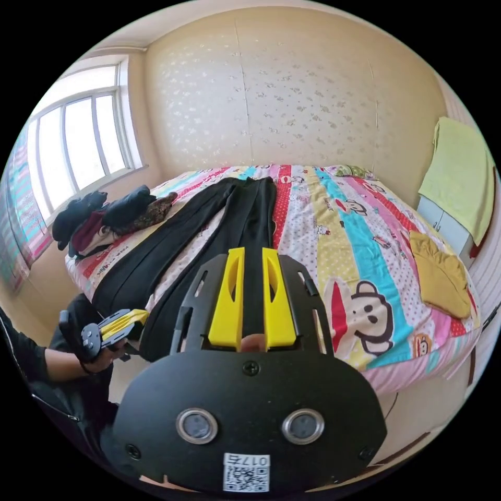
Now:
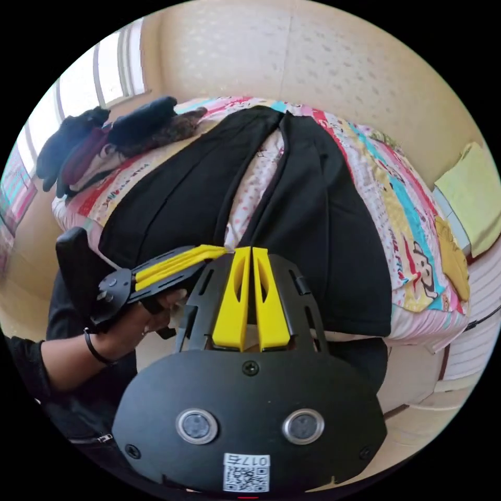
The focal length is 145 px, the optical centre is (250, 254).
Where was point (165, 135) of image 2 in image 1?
[142, 221]
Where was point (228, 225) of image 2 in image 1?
[152, 296]
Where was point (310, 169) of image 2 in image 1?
[231, 241]
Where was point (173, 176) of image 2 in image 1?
[137, 259]
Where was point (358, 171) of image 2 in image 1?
[291, 225]
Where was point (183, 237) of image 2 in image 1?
[130, 302]
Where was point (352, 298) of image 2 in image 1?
hidden
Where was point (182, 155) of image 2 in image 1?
[148, 241]
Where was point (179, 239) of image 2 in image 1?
[128, 303]
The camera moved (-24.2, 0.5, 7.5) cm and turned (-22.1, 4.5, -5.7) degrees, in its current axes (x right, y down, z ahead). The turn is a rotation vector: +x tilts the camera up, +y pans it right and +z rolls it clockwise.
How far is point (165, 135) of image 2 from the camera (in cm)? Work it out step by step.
Same point in image 1: (142, 221)
Lens distortion: too large to triangulate
Depth ≈ 37.6 cm
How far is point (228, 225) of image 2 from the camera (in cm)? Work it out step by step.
Same point in image 1: (152, 296)
Lens distortion: too large to triangulate
Depth ≈ 23.1 cm
